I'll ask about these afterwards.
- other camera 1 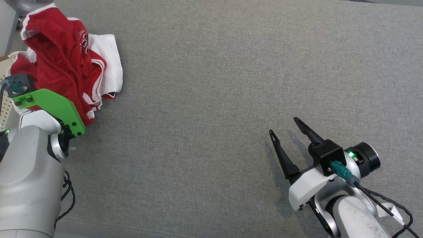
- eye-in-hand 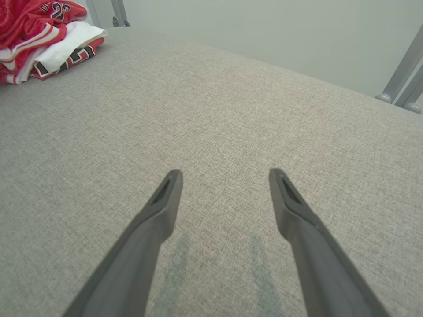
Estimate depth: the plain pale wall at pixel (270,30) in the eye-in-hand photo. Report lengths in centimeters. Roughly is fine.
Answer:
59 centimetres.
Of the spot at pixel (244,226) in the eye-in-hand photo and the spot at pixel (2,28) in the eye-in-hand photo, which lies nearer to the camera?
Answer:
The spot at pixel (244,226) in the eye-in-hand photo.
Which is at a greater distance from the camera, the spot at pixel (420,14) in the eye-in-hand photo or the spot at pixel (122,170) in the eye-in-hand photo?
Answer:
The spot at pixel (420,14) in the eye-in-hand photo.
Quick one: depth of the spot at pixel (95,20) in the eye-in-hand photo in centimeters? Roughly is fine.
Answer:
82 centimetres.
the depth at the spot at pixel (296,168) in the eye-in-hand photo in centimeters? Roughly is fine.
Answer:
18 centimetres.
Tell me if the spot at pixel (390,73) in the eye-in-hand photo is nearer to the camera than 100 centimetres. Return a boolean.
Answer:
True
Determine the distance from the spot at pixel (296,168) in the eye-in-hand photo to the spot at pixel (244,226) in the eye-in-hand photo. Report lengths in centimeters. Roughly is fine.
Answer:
7 centimetres.
